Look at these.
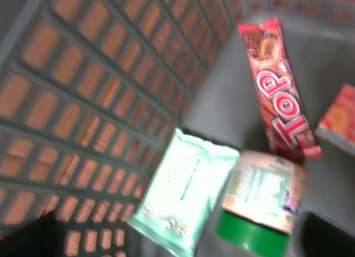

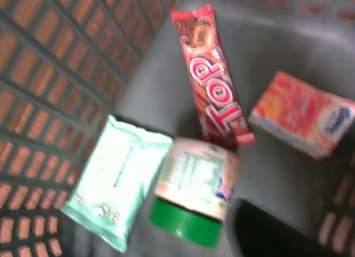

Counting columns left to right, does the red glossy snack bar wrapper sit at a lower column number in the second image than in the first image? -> yes
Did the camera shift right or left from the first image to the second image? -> right
